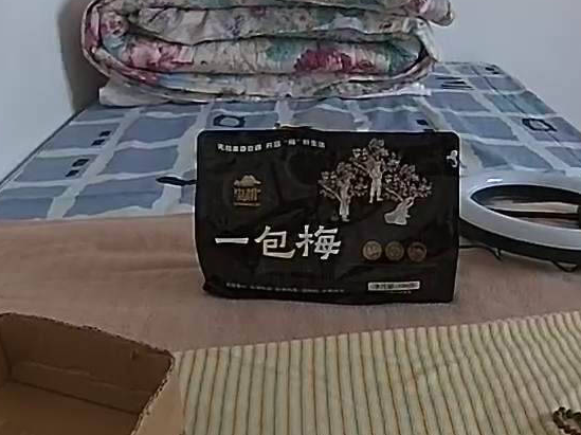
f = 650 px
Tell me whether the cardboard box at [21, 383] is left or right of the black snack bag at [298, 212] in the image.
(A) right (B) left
B
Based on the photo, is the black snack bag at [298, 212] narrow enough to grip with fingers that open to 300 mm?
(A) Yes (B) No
A
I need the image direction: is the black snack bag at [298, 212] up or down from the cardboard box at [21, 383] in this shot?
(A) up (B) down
A
